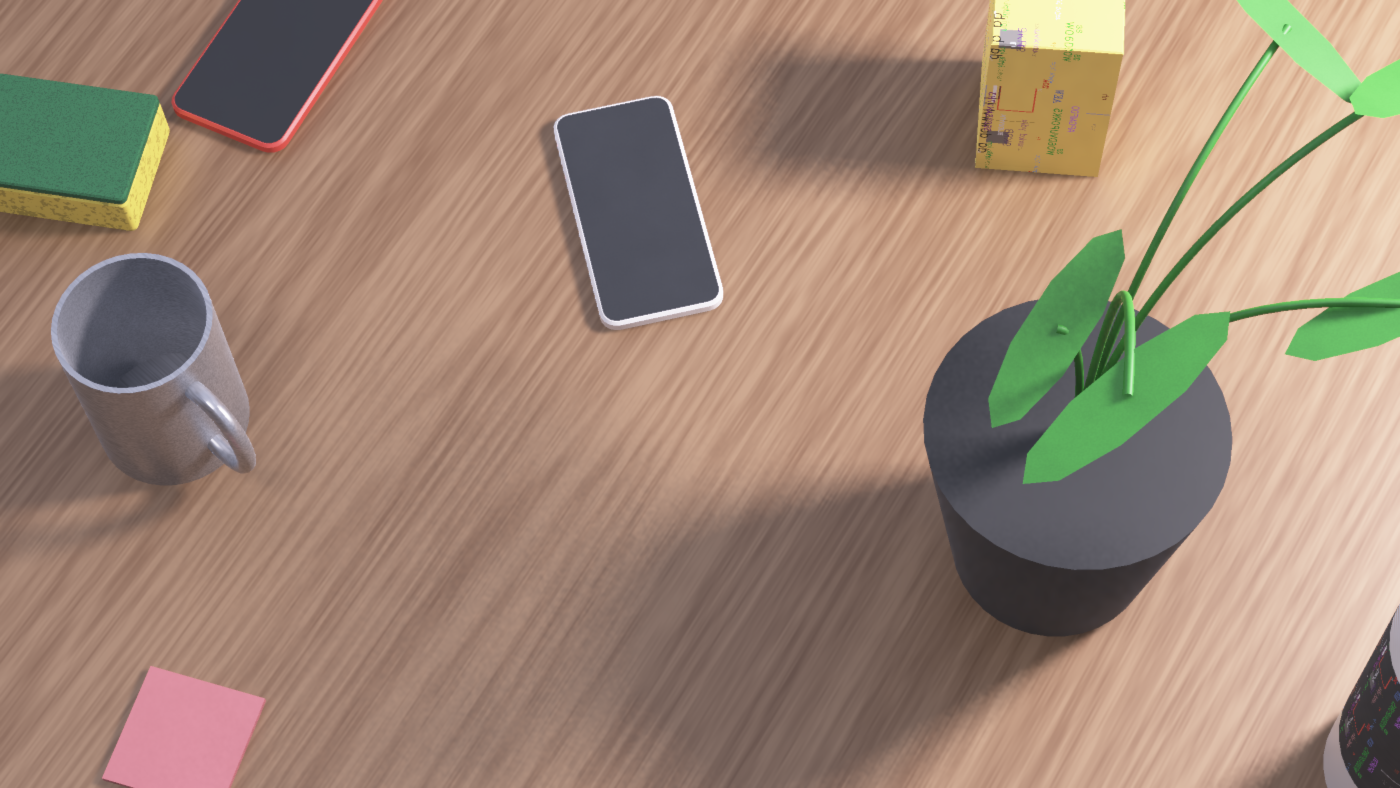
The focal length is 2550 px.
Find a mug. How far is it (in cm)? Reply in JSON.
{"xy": [144, 344], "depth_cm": 138.8}
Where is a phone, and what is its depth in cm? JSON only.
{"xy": [637, 213], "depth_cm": 143.4}
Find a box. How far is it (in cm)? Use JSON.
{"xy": [1048, 84], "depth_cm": 137.4}
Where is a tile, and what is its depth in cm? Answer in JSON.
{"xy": [183, 734], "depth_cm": 129.9}
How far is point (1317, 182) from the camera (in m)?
1.443
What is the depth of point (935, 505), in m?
1.353
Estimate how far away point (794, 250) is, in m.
1.430
